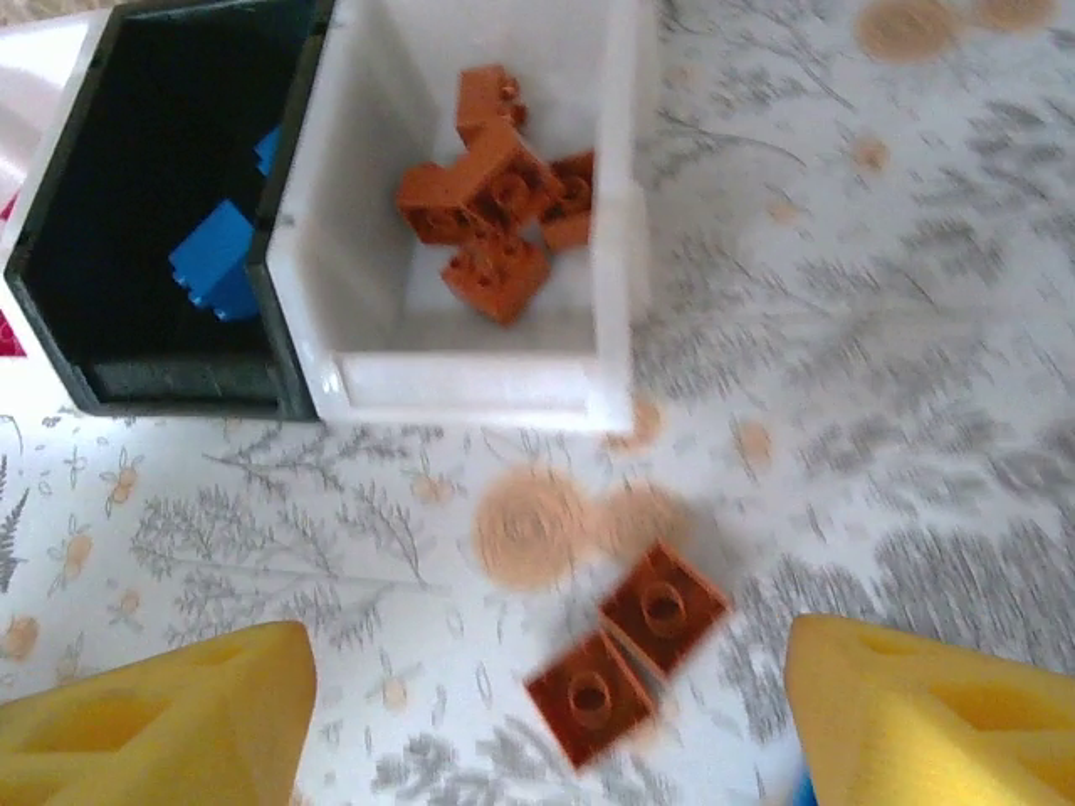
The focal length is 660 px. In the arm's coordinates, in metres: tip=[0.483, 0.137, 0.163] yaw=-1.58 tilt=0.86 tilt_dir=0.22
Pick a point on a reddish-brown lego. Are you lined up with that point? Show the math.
Reddish-brown lego: at (662, 608)
Going straight down, the gripper lands at: (647, 663)
Gap right in the picture: about 0.006 m
Gap up in the picture: about 0.016 m
Picture right, in the arm's axes = (cos(yaw), sin(yaw)) = (cos(-1.58), sin(-1.58)) = (-0.009, -1.000)
Picture up, in the arm's axes = (-sin(yaw), cos(yaw)) = (1.000, -0.009)
Move = gap right * picture right + gap up * picture up = 0.006 * (-0.009, -1.000) + 0.016 * (1.000, -0.009) = (0.016, -0.006) m
Target = tip + move = (0.483, 0.137) + (0.016, -0.006) = (0.499, 0.131) m
Length of the move = sqrt(0.016^2 + (-0.006)^2) = 0.017 m
Lined up (within 0.02 m)? 0.017 < 0.02, so yes
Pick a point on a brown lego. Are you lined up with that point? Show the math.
Brown lego: at (588, 696)
Going straight down, the gripper lands at: (647, 663)
Gap right in the picture: about -0.020 m
Gap up in the picture: about -0.009 m
Picture right, in the arm's axes = (cos(yaw), sin(yaw)) = (cos(-1.58), sin(-1.58)) = (-0.009, -1.000)
Picture up, in the arm's axes = (-sin(yaw), cos(yaw)) = (1.000, -0.009)
Move = gap right * picture right + gap up * picture up = -0.020 * (-0.009, -1.000) + (-0.009) * (1.000, -0.009) = (-0.009, 0.020) m
Target = tip + move = (0.483, 0.137) + (-0.009, 0.020) = (0.474, 0.157) m
Length of the move = sqrt((-0.009)^2 + 0.020^2) = 0.022 m
Lined up (within 0.02 m)? 0.022 >= 0.02, so no
